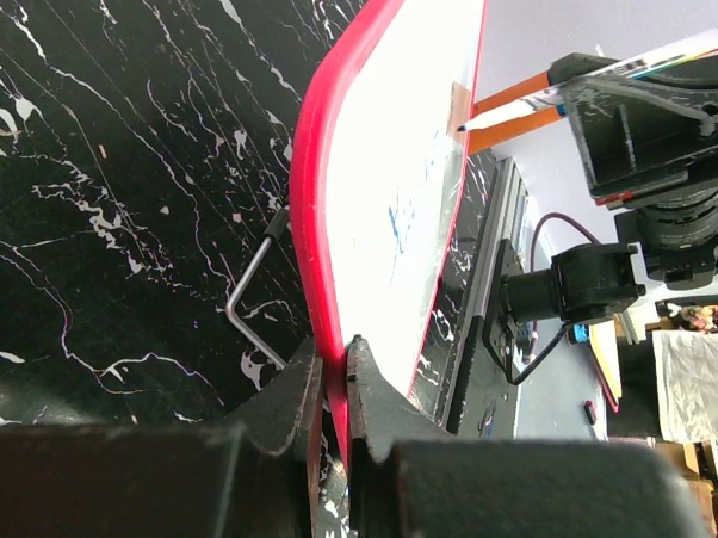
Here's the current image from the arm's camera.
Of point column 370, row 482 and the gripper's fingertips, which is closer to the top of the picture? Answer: The gripper's fingertips are closer to the top edge than point column 370, row 482.
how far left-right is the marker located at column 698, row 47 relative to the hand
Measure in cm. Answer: Approximately 17.3 cm to the right.
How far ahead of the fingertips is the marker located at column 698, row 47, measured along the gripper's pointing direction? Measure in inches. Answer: It's 5.9 in.
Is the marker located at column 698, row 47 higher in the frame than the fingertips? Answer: Yes.
